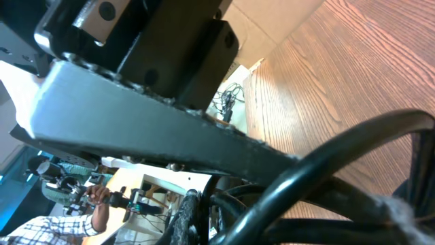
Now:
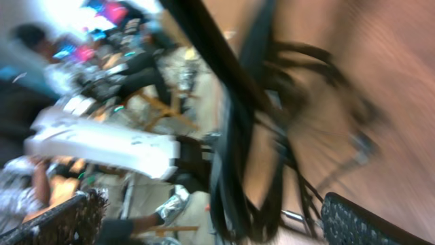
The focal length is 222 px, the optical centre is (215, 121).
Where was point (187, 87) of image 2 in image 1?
[223, 117]
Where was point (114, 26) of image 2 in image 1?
hidden
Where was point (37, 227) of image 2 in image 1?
on the gripper
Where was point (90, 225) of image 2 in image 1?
on the gripper
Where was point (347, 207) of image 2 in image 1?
on the gripper
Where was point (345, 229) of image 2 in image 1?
on the gripper
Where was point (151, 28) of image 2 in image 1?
hidden
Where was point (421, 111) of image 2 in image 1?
out of view
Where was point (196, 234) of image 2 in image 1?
out of view
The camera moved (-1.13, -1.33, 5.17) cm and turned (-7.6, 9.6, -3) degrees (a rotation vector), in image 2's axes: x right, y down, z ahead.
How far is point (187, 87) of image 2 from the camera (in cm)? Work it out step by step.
Match in image 1: (223, 117)
Lens distortion: small
Without the rotation = (223, 117) rotated by (7.6, -9.6, 3) degrees = (186, 87)
Parallax in x = 186 - 187 = -1 px, too small to triangulate
Depth by eye ~ 295.9 cm
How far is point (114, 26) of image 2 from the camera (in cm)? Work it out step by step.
Match in image 1: hidden, so can't triangulate
Depth by eye ~ 308.1 cm
